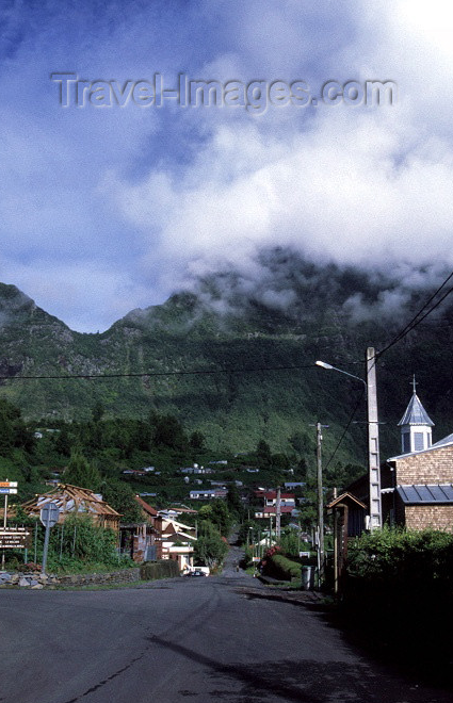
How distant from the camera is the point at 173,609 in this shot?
56.7 feet

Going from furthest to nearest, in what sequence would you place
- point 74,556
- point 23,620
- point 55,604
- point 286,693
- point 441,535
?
point 74,556
point 55,604
point 23,620
point 441,535
point 286,693

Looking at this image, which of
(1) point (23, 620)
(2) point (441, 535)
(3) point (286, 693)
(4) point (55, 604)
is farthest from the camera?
(4) point (55, 604)

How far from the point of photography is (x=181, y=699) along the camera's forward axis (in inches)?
278

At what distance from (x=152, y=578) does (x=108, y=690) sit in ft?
118

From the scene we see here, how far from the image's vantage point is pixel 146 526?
62.2 m

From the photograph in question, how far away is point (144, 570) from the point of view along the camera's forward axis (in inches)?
1562

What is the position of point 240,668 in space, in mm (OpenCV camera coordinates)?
(172, 3925, 8761)

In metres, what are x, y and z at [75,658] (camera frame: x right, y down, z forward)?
(-2.05, 4.18, 9.63)

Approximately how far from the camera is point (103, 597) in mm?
21746

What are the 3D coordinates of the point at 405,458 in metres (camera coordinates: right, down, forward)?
(7.08, 4.25, 28.03)

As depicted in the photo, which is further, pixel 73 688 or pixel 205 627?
pixel 205 627

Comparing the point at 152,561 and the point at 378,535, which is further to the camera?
the point at 152,561

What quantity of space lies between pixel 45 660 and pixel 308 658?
11.6ft

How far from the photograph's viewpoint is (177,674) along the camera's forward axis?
8.34 m

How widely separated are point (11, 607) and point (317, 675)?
10.7 m

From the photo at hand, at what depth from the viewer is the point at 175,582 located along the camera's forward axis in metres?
40.4

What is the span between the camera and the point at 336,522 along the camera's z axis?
2088 cm

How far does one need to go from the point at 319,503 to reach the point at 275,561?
542 inches

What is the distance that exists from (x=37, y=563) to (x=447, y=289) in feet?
69.7

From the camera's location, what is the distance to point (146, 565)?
138 feet

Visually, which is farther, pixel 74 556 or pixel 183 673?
pixel 74 556

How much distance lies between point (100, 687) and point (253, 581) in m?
39.7
